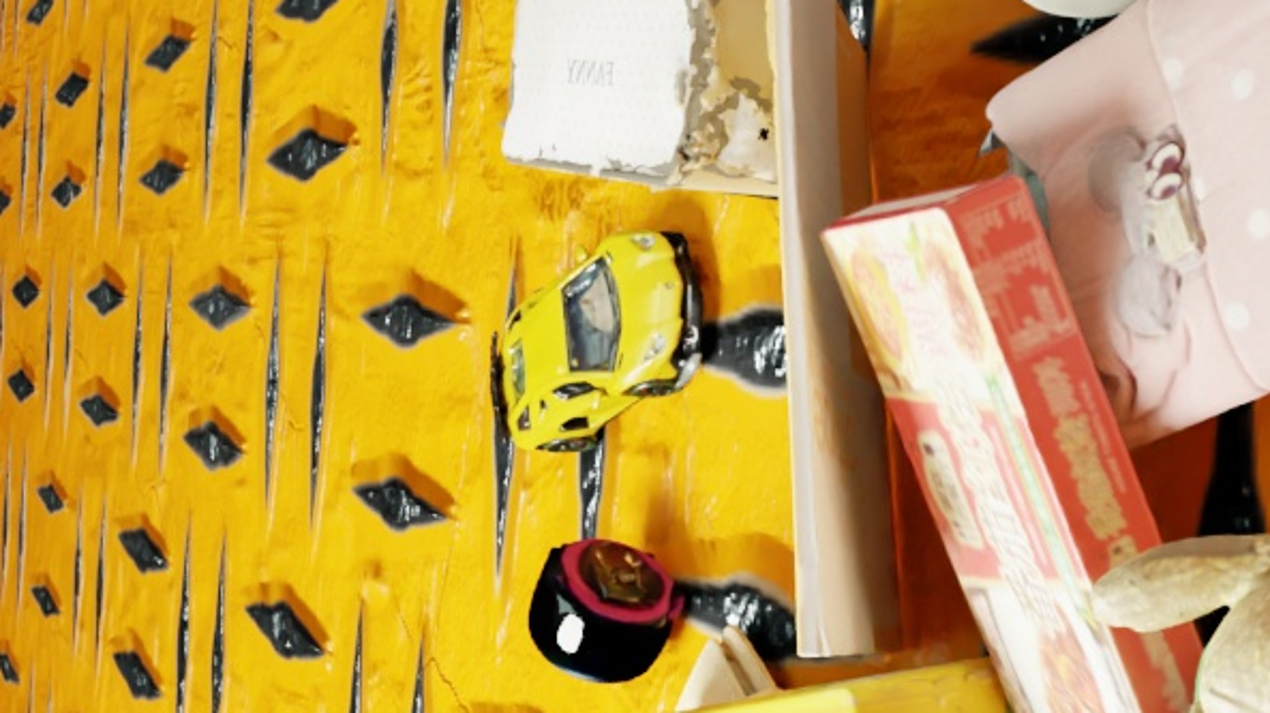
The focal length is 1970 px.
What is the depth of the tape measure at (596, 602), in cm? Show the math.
Endpoints: (529, 610), (684, 610)
Real span ~ 6.1 cm
Span in pixels = 684 - 529 = 155 px
Depth = focal length * real span / span in pixels = 1970 * 6.1 / 155 = 77.5 cm
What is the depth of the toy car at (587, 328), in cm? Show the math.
Endpoints: (496, 400), (697, 280)
Real span ~ 9.7 cm
Span in pixels = sqrt((697 - 496)**2 + (400 - 280)**2) = 234 px
Depth = focal length * real span / span in pixels = 1970 * 9.7 / 234 = 81.7 cm
